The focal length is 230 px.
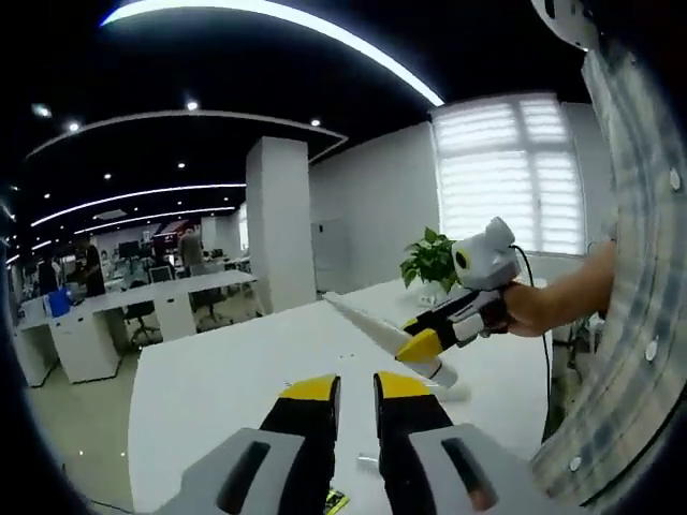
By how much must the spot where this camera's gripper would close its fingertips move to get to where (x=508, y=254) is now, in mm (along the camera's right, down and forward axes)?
(182, -69, 94)

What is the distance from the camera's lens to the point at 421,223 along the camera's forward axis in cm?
254.5

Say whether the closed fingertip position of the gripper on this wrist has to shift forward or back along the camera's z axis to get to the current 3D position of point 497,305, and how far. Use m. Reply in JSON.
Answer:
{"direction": "forward", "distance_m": 0.082}

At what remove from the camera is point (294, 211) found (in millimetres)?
2735

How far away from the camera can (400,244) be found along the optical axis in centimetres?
277.7

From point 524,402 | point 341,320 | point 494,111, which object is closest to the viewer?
point 524,402

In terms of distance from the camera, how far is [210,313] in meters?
2.712

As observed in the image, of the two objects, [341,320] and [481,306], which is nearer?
[481,306]

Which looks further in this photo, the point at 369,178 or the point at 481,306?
the point at 369,178

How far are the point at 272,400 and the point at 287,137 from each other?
3.222 meters

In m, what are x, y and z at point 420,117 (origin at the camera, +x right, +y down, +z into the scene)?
(0.825, -1.901, 2.248)

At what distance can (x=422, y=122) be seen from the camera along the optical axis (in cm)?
225.3

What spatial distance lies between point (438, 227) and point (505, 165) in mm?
1052

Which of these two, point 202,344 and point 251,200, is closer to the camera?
point 202,344

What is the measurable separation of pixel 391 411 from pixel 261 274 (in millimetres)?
2859

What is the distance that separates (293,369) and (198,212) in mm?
5650

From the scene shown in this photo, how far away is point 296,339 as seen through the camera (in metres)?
0.798

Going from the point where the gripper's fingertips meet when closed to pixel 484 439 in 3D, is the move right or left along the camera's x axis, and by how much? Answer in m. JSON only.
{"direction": "right", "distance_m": 0.040}

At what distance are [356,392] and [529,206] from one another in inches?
87.75

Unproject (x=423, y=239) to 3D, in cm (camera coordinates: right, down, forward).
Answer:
(39.4, -17.6, 122.9)

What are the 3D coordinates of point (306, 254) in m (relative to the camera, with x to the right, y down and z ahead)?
(-0.608, -0.210, 2.888)

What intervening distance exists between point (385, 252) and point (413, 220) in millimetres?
588

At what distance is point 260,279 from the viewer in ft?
8.917

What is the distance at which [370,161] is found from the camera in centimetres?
291.5

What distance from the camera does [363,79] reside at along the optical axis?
69.45 inches

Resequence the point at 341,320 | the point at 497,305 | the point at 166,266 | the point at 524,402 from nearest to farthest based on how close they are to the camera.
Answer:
the point at 497,305
the point at 524,402
the point at 341,320
the point at 166,266

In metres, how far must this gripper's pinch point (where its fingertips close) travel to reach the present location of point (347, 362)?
0.556
